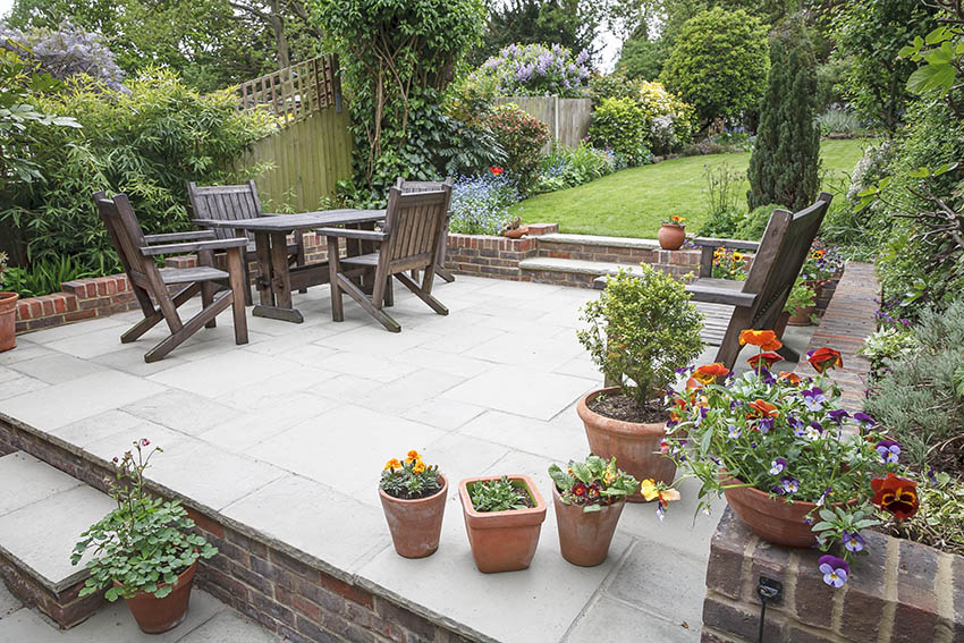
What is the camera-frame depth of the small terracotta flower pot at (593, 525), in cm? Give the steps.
Opposite edges: (554, 487), (602, 563)
Real size parallel to the image plane ≈ 25.2 cm
Apparent size = √((602 − 554)² + (563 − 487)²) = 90 px
Focal length ≈ 620 px
Depth = focal length × real size / apparent size = 620 × 25.2 / 90 = 173.6 cm
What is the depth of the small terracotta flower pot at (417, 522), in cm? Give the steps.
Opposite edges: (442, 475), (400, 556)
Real size parallel to the image plane ≈ 25.9 cm
Apparent size = √((442 − 400)² + (556 − 475)²) = 91 px
Depth = focal length × real size / apparent size = 620 × 25.9 / 91 = 176.5 cm
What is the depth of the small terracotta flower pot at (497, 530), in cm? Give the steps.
Opposite edges: (502, 475), (502, 573)
Real size parallel to the image plane ≈ 26.8 cm
Apparent size = 573 − 475 = 98 px
Depth = focal length × real size / apparent size = 620 × 26.8 / 98 = 169.6 cm
